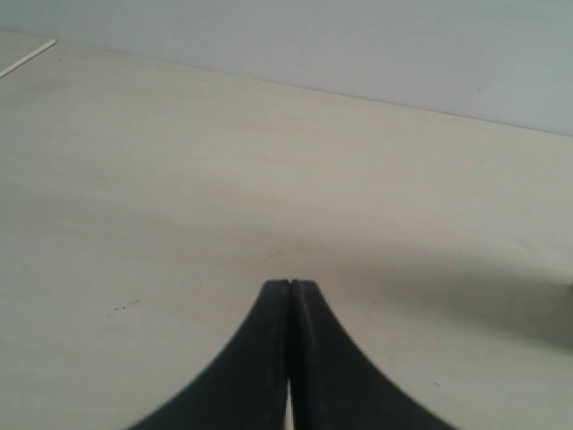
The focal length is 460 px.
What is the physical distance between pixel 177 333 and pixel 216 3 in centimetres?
46.4

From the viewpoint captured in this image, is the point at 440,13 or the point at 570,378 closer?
the point at 570,378

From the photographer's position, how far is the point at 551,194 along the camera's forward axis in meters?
0.53

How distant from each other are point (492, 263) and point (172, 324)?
28.1cm

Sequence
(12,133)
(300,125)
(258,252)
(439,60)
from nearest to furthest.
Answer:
(258,252) → (12,133) → (300,125) → (439,60)

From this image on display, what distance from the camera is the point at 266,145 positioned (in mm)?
519

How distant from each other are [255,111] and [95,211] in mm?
260

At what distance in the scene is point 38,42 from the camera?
0.64 m

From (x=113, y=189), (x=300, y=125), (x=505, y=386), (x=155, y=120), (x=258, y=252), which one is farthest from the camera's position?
(x=300, y=125)

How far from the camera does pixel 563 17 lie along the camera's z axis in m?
0.58

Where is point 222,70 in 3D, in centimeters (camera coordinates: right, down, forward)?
(-9.3, -21.0, 66.2)

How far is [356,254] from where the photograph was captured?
0.40 m

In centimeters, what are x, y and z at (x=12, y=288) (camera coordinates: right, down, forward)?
(-18.7, 4.9, 32.2)

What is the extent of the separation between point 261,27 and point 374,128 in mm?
208

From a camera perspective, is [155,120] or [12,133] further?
[155,120]

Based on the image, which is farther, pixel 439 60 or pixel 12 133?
pixel 439 60

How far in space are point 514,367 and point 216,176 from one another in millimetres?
300

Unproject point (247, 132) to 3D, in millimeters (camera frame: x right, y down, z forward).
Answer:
(-46, -97, 535)

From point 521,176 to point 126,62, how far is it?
1.763 feet

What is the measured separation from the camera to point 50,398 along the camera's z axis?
268 mm

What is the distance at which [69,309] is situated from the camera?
1.034ft

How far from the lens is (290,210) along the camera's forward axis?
1.421 feet

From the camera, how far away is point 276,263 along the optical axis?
0.38m
